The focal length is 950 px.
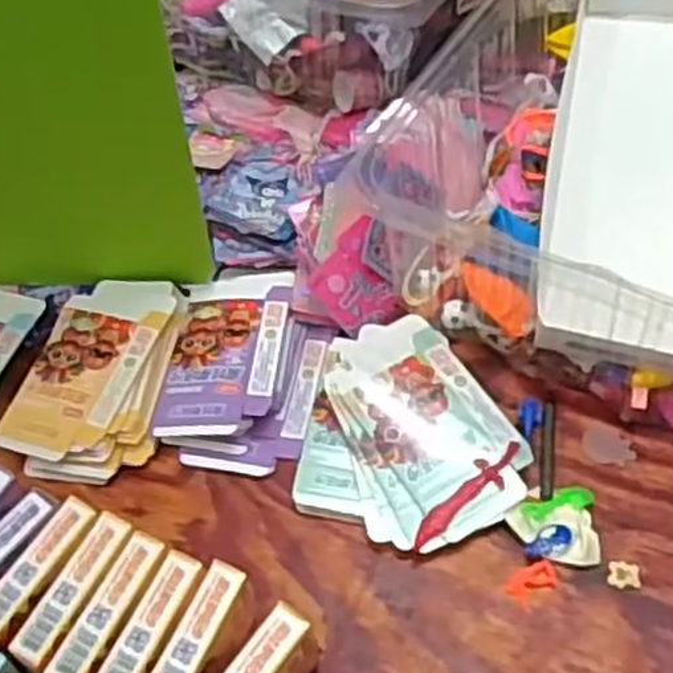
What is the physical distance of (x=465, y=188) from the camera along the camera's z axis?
76.2 cm

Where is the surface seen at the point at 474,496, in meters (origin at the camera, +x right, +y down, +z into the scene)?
(0.087, 0.100, 0.618)

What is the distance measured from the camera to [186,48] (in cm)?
84.4

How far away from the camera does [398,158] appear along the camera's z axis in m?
0.75

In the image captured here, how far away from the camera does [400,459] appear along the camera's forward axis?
0.63 m

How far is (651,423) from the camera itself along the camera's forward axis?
0.66 metres

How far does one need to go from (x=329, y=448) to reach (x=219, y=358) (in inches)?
4.13

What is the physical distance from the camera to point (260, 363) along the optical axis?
26.42 inches

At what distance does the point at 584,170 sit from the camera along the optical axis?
0.73 meters

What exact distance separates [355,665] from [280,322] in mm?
244

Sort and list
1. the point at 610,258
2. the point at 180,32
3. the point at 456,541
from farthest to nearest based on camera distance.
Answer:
the point at 180,32
the point at 610,258
the point at 456,541

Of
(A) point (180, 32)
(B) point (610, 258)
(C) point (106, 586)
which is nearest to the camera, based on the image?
(C) point (106, 586)

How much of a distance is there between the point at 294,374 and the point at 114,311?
146 mm

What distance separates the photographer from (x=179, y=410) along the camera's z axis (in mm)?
662

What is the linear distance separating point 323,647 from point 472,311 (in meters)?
0.25

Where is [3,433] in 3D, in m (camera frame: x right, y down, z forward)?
(-0.240, 0.070, 0.669)

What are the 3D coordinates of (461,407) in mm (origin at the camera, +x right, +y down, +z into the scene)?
(83, 47, 651)

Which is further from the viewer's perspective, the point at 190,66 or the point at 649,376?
the point at 190,66

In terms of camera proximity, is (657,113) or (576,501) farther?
(657,113)

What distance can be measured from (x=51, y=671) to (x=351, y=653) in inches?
6.85

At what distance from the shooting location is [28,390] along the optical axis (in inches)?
26.90

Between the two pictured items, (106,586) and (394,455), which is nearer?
(106,586)

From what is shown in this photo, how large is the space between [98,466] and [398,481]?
0.665ft
